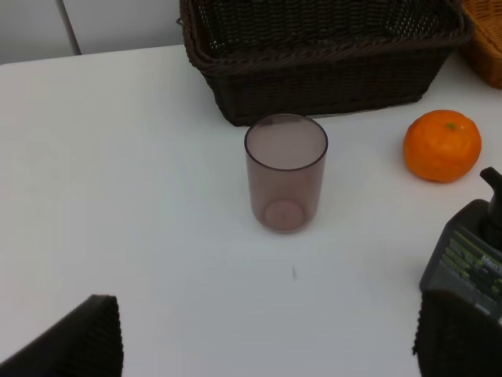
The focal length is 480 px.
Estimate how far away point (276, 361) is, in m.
0.38
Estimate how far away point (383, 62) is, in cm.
49.6
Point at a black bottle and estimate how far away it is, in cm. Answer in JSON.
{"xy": [471, 259], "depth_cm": 33.8}
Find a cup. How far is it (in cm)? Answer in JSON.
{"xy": [286, 172], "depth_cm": 37.6}
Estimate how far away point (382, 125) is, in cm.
55.1
